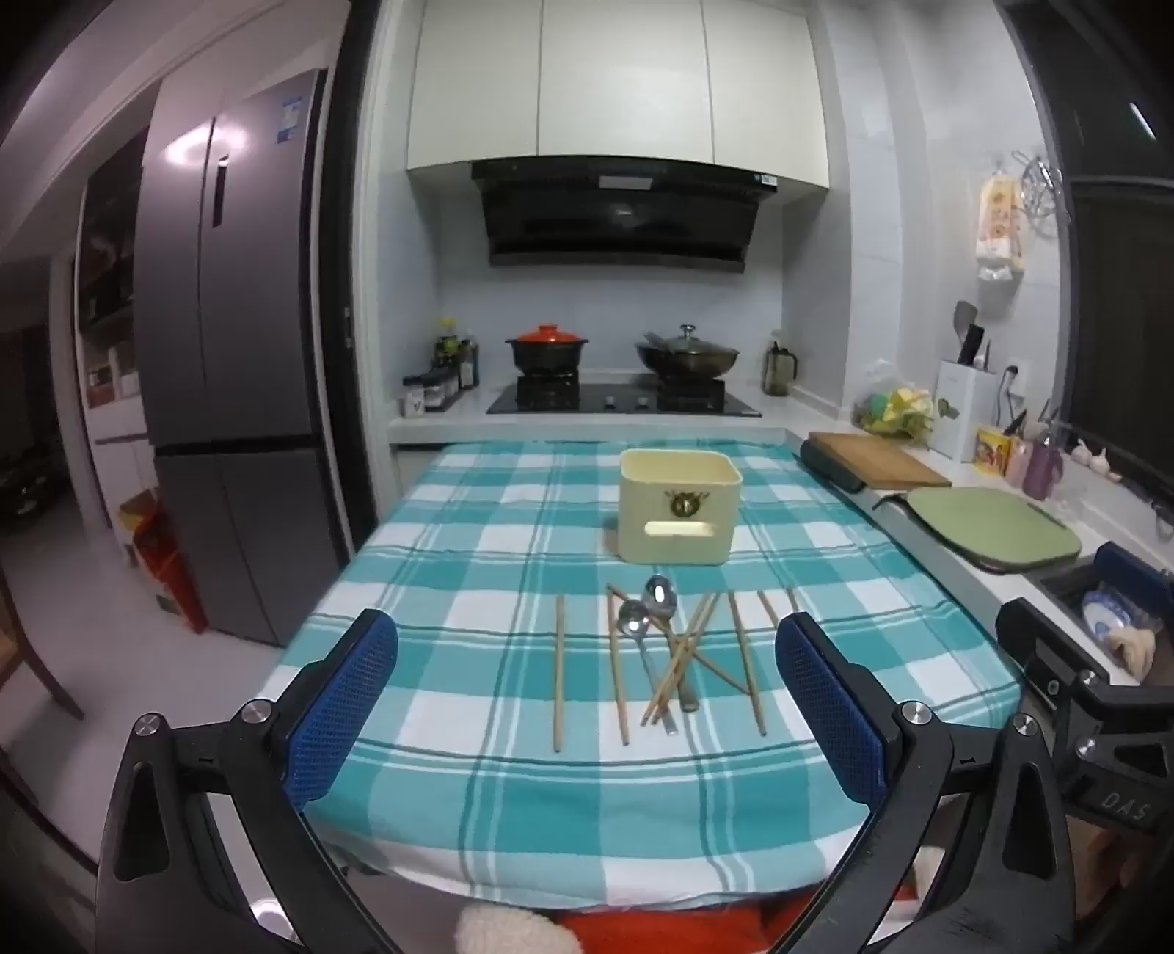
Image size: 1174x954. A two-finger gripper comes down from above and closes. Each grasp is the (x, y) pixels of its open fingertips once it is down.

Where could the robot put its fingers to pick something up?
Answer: [[610, 619], [658, 623]]

